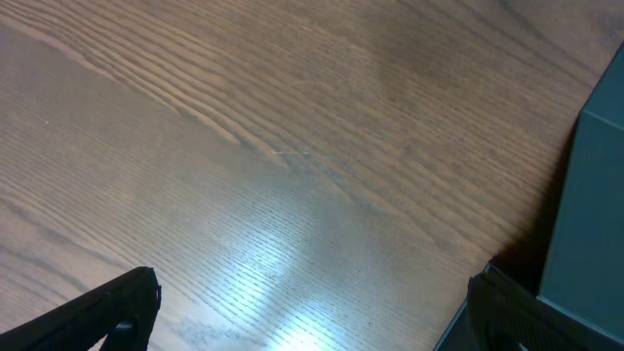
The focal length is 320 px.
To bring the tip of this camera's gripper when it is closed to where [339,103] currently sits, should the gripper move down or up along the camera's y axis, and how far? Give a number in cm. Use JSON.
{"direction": "up", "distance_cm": 10.6}

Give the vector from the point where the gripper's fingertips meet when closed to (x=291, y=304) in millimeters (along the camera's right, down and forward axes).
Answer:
(-24, 104, 242)

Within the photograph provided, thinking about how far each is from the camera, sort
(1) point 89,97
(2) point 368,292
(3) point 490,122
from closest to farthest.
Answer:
(3) point 490,122 < (2) point 368,292 < (1) point 89,97

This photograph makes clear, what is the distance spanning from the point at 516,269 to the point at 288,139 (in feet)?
0.852

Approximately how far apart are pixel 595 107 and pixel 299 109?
0.278 meters

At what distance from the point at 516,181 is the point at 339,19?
23.4 cm

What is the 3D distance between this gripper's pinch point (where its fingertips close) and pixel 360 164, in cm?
23.4

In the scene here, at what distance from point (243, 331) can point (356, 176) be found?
210 millimetres

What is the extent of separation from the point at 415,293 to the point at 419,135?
16.0 centimetres

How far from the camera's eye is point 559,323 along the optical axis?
0.208ft

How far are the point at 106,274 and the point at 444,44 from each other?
1.444 feet

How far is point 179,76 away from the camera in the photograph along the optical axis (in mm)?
337

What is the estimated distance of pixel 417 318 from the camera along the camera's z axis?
0.322 m

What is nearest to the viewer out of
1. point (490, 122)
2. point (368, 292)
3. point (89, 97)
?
point (490, 122)

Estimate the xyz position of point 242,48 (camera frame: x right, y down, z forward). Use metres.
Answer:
(-0.075, -0.132, 0.327)

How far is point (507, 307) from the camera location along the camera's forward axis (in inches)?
2.99

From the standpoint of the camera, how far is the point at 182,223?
34.6cm

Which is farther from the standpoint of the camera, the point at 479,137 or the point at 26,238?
the point at 26,238

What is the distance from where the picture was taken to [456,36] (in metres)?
0.301

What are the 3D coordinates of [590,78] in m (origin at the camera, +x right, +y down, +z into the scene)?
(0.255, -0.090, 0.290)

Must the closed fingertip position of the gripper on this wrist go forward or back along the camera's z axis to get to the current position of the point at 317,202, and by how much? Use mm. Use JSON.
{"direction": "forward", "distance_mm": 232}

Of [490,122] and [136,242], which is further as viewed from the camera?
[136,242]

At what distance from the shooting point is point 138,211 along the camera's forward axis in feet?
1.154

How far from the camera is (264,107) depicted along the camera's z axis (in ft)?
1.076

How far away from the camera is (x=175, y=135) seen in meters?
0.341

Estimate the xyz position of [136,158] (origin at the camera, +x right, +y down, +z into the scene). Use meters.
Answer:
(-0.197, -0.019, 0.348)
